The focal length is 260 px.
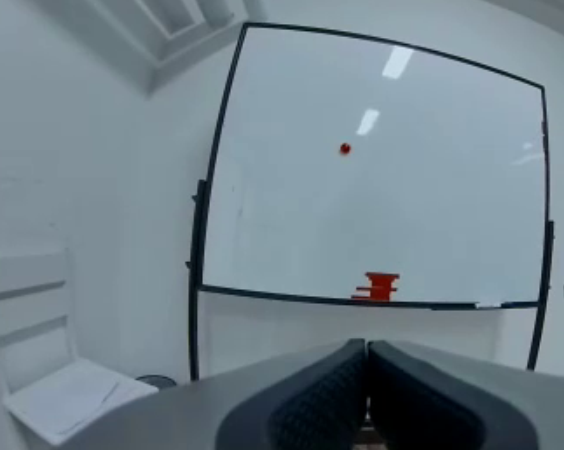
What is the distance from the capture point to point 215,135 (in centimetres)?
83.8

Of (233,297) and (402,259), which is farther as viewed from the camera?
(233,297)

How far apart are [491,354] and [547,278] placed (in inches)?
21.93

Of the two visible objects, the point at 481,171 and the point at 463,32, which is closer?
the point at 481,171

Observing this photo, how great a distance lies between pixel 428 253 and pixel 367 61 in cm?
67.5

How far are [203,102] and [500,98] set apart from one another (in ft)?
4.213

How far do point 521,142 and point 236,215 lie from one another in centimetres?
103.1

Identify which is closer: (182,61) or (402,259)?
(402,259)

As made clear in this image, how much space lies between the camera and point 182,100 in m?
1.245

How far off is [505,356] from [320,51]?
1619 millimetres

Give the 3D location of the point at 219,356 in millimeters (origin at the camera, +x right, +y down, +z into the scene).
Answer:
(-304, 587, 1174)

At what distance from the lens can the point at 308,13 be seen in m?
1.131

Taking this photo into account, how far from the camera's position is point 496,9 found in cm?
95.4

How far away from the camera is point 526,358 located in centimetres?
91.0

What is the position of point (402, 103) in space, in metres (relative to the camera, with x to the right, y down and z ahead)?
(0.372, -0.402, 0.744)

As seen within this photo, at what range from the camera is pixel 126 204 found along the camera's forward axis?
125.0 centimetres

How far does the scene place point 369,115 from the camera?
761 mm

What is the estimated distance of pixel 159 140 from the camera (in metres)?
1.253

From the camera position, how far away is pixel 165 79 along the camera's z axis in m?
1.267

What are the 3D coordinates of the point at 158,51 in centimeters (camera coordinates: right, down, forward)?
(-68.3, -85.8, 122.7)

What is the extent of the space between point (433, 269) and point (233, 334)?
0.883 metres
